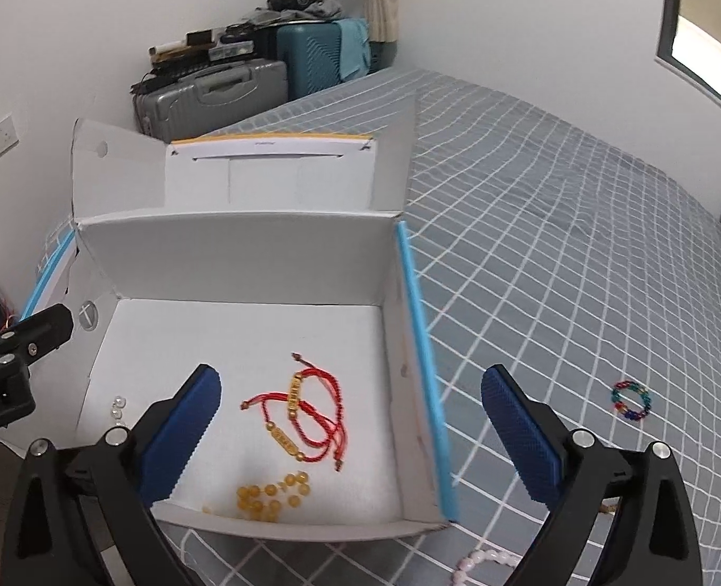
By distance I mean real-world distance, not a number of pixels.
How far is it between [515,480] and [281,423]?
0.216m

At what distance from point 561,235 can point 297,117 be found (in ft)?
2.227

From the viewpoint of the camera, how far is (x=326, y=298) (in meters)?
0.341

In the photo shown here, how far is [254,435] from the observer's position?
251mm

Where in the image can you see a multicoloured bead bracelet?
(631, 401)

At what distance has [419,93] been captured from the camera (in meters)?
0.884

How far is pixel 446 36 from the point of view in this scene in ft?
2.911

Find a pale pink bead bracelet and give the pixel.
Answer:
(478, 569)

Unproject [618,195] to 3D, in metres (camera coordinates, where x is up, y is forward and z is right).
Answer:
(0.246, 0.625, 0.680)

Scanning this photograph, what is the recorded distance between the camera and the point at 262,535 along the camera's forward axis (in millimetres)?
118

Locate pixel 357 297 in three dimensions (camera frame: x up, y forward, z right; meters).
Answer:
(-0.004, 0.341, -0.003)

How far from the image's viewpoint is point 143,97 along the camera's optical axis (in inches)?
23.59

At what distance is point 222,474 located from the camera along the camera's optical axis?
22.5 cm

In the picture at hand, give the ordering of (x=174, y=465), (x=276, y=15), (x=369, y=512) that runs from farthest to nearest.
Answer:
(x=276, y=15)
(x=369, y=512)
(x=174, y=465)

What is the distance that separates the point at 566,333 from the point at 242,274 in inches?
15.09

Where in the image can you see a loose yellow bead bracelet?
[270,490]

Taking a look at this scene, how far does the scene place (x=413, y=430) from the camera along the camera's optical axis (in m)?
0.197

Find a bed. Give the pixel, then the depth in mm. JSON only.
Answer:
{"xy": [557, 232], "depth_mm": 503}

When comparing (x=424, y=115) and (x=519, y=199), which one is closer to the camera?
(x=519, y=199)

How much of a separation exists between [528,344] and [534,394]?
6.5cm

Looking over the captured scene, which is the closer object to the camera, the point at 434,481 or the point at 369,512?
the point at 434,481
